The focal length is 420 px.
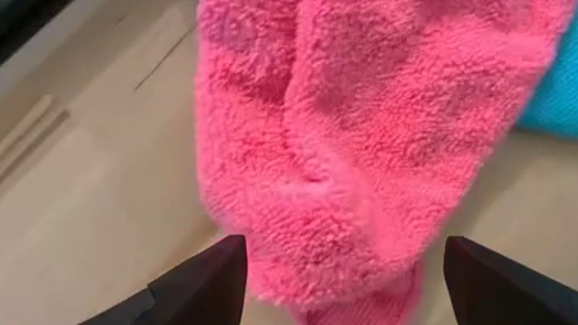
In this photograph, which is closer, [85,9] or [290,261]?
[290,261]

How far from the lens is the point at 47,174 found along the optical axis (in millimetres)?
151

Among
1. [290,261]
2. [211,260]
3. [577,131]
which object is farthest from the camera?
[577,131]

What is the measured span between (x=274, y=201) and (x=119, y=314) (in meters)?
0.063

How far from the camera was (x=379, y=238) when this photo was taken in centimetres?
12.5

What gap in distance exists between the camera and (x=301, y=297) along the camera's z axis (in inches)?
4.86

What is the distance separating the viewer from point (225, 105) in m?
0.127

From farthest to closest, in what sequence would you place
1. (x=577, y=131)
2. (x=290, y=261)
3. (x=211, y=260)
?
(x=577, y=131) > (x=290, y=261) > (x=211, y=260)

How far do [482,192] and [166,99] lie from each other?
0.416ft

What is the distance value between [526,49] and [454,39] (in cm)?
2.4

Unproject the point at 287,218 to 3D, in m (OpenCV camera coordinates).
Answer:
(0.000, 0.016, 0.120)

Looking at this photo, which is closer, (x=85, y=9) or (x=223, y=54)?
(x=223, y=54)

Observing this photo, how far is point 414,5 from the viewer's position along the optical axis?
127 mm

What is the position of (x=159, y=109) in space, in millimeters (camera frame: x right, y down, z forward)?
(-47, -19, 155)

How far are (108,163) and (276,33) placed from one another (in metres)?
0.077

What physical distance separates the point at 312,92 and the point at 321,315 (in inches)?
2.80

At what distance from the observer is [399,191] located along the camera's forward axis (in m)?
0.132

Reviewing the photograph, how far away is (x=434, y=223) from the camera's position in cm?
13.1

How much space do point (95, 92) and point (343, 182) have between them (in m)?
0.096

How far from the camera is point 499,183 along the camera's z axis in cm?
16.1

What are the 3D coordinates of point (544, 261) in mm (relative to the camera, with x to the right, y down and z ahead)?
(104, 40, 160)

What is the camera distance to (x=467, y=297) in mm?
90

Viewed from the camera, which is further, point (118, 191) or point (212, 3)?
point (118, 191)
